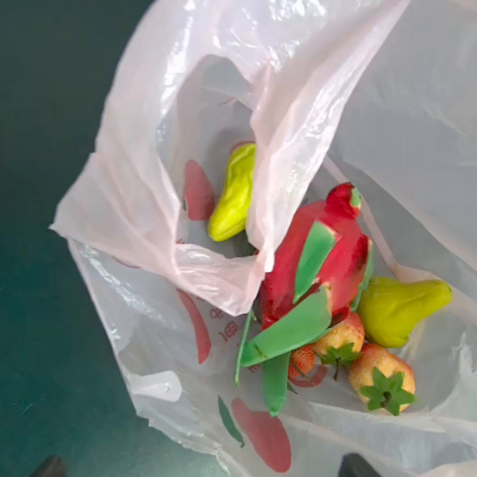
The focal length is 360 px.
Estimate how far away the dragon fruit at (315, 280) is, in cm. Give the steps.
Real span: about 17.2 cm
Edge pixels: (265, 391), (357, 189)
Apparent span = sqrt((357 - 265)^2 + (391 - 189)^2) = 222 px
Depth = focal length * real span / apparent span = 360 * 17.2 / 222 = 27.9 cm
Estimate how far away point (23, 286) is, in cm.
27.6
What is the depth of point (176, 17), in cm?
13.2
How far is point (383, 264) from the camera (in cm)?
38.5
